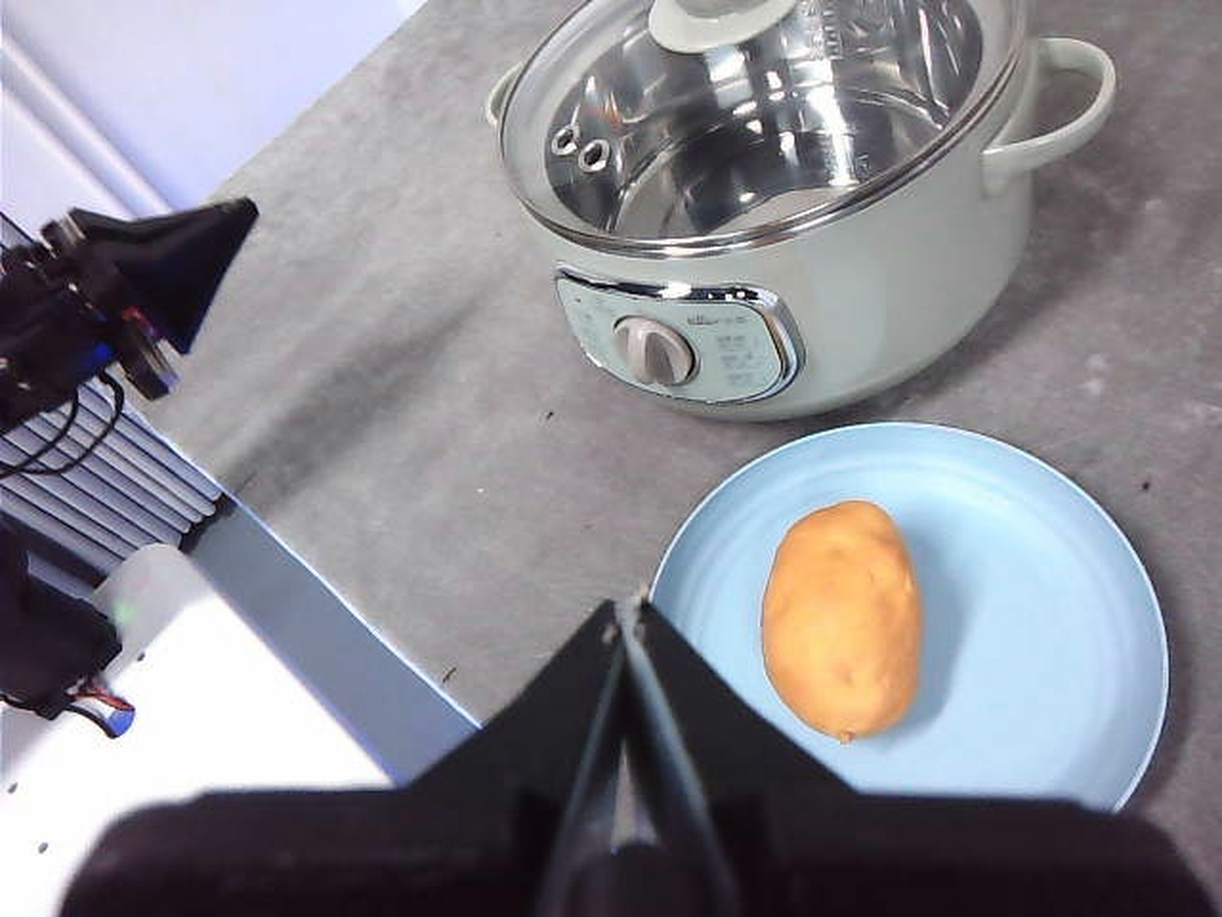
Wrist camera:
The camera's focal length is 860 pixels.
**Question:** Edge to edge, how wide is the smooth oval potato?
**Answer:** 5.9 cm.

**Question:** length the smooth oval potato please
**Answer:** 9.1 cm.

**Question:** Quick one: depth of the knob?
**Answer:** 38.3 cm.

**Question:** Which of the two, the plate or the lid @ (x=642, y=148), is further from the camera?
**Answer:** The lid.

